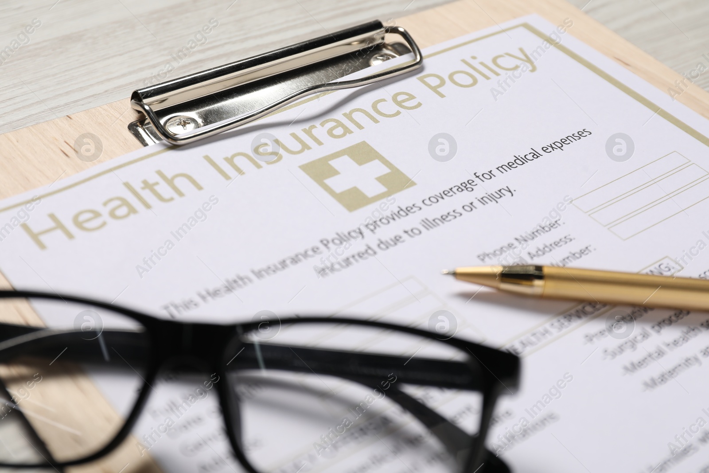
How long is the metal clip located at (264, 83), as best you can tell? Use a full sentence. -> At full length, the metal clip located at (264, 83) measures close to 97 mm.
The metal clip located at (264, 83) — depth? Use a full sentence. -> Relative to the camera, the metal clip located at (264, 83) sits at a depth of 301 mm.
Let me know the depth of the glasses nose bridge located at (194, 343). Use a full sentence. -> The distance between the lens and the glasses nose bridge located at (194, 343) is 227 mm.
